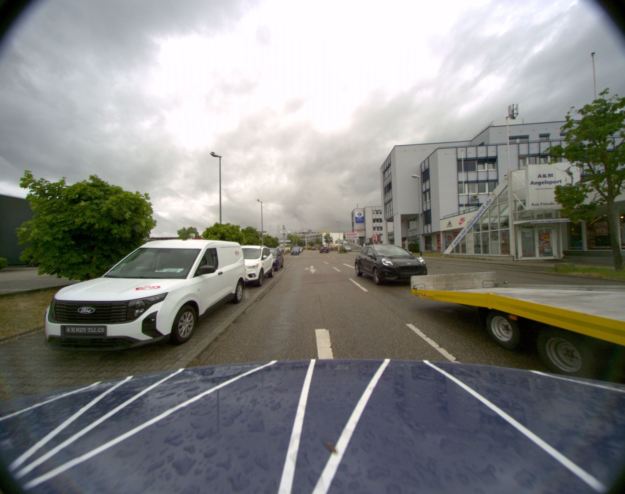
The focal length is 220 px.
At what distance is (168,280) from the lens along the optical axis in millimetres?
4155

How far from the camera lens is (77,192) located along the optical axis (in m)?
5.02

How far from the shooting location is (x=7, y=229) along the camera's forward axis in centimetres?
1732

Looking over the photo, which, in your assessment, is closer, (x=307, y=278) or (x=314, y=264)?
(x=307, y=278)

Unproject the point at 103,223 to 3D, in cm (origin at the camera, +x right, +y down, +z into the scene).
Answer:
(-501, -60, 523)

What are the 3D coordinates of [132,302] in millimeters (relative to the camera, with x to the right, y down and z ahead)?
(-2572, 746, 3119)

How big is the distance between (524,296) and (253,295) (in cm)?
742

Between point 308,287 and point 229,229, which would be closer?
point 308,287

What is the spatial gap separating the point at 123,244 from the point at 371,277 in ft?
27.1

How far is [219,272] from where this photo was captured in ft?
16.8

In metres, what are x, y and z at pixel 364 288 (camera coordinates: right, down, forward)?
(1.94, 1.46, 8.29)

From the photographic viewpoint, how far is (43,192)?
17.5 ft

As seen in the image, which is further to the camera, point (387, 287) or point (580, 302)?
point (387, 287)

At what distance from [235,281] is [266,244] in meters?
24.3

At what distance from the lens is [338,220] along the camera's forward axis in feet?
200

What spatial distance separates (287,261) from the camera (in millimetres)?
24619

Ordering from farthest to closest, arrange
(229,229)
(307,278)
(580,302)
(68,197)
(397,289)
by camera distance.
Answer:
1. (229,229)
2. (307,278)
3. (397,289)
4. (68,197)
5. (580,302)

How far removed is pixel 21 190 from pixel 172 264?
393 centimetres

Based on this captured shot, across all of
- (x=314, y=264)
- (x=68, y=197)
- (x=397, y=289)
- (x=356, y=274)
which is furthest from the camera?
(x=314, y=264)

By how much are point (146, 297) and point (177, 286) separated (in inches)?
19.5

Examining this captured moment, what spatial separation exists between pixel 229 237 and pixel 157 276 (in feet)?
26.1

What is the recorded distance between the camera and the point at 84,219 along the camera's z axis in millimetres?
4919

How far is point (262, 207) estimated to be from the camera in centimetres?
2814
